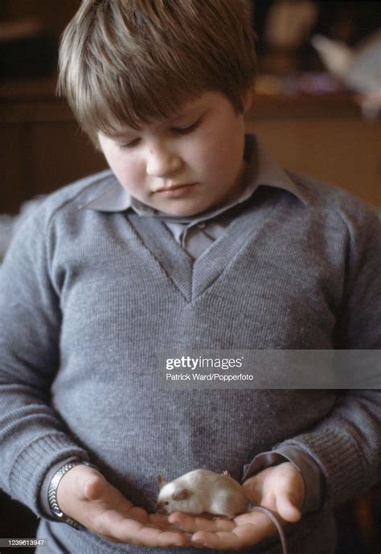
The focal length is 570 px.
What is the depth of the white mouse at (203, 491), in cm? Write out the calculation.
Edges: (157, 496), (250, 503)
Real span ≈ 8.4 cm
Apparent span = √((250 - 157)² + (503 - 496)²) = 93 px
Depth = focal length × real span / apparent span = 570 × 8.4 / 93 = 51.5 cm
